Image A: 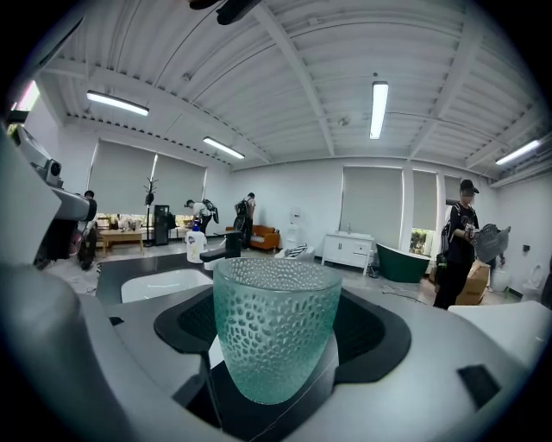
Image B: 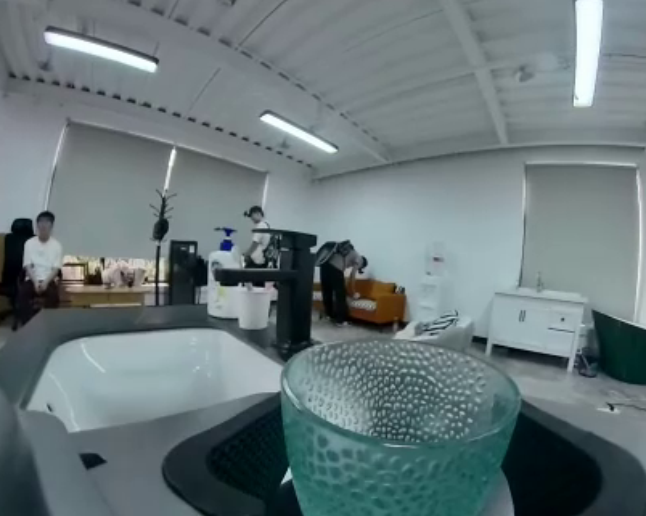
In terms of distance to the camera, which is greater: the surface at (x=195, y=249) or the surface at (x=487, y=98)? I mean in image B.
the surface at (x=195, y=249)
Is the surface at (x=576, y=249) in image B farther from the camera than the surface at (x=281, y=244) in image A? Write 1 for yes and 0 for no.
0
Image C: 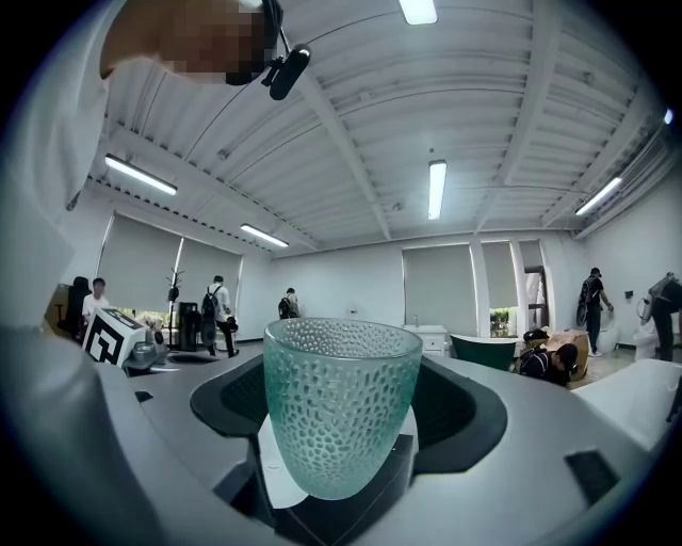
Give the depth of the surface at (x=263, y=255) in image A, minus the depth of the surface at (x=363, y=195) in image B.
-3.6 feet
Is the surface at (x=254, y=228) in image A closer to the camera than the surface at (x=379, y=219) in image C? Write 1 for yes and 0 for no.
0
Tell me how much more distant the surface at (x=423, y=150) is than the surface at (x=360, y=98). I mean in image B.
about 2.2 feet
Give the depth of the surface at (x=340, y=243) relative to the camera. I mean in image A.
about 8.4 feet
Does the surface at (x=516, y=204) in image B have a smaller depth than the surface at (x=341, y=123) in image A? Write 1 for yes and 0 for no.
0
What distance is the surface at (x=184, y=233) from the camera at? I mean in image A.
about 11.5 feet
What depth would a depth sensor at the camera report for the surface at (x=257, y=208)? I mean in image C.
about 8.2 feet
